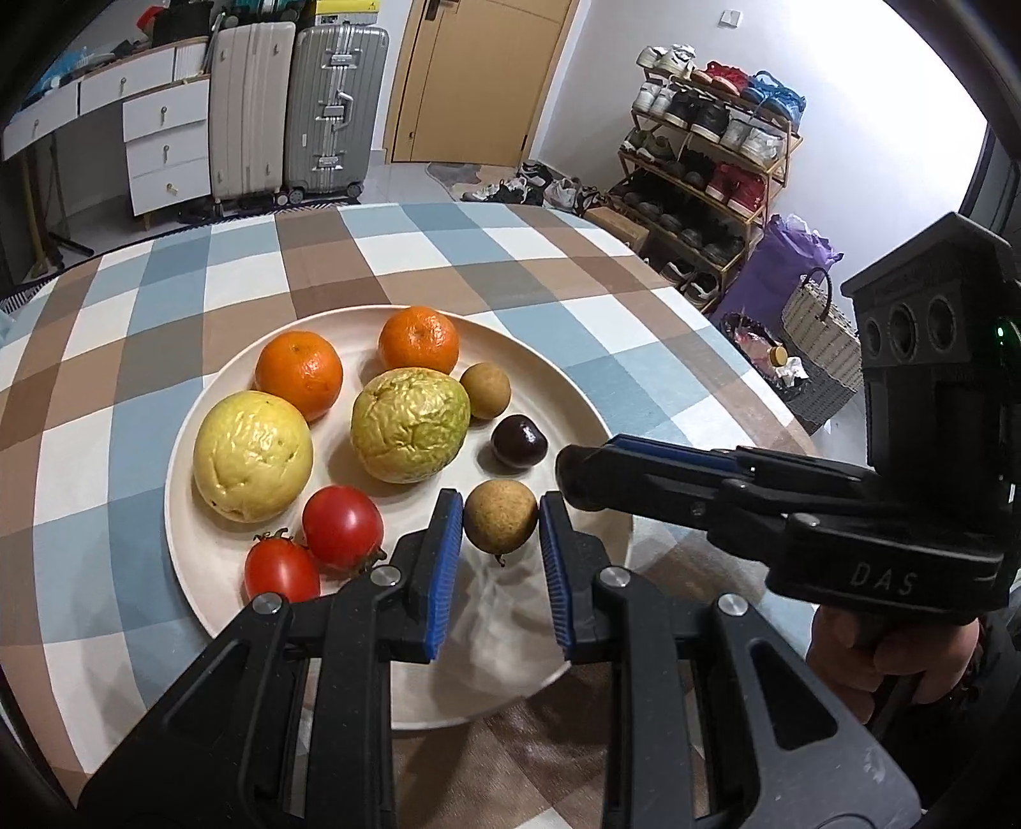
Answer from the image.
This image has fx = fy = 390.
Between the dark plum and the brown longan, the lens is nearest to the brown longan.
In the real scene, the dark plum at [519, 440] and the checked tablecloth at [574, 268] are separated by 240 millimetres, point to point.
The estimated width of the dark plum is 25 millimetres.
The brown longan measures 25 millimetres across.
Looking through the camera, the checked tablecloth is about 357 millimetres away.
